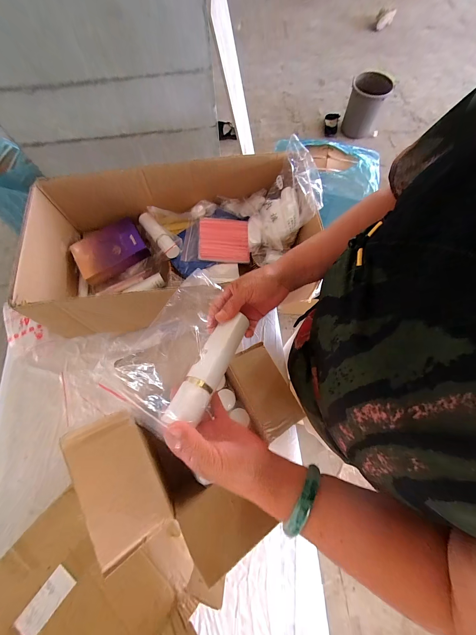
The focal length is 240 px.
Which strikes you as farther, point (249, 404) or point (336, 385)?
point (249, 404)

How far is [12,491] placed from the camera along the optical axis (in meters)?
0.591

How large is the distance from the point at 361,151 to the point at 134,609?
146.1cm

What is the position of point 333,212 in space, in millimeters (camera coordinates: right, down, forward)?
(374, -410, 946)

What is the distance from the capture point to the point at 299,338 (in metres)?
0.429

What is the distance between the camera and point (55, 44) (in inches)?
21.81

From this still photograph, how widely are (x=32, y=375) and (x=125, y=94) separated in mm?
789

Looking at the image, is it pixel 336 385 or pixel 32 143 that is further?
pixel 32 143

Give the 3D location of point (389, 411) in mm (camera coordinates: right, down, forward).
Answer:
(116, 72, 185)

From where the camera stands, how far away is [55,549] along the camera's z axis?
1.451 ft

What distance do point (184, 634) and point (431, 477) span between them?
49.8 centimetres

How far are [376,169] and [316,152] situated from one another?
9.61 inches

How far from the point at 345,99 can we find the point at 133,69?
7.427 ft

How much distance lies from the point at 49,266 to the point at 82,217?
0.578 ft

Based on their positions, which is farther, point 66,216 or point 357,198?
point 357,198

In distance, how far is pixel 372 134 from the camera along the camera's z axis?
185.3cm

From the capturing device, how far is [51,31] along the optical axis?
530 mm

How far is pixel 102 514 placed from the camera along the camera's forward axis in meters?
0.325

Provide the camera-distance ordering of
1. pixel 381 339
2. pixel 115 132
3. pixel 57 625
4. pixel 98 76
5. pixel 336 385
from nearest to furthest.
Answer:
pixel 381 339
pixel 336 385
pixel 57 625
pixel 98 76
pixel 115 132

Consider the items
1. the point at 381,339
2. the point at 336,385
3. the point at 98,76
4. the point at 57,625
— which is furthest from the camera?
the point at 98,76

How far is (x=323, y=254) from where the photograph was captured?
1.133 feet

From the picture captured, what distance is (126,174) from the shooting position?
0.616m

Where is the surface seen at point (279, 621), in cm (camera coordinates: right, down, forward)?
(8.8, 64.3, 51.2)
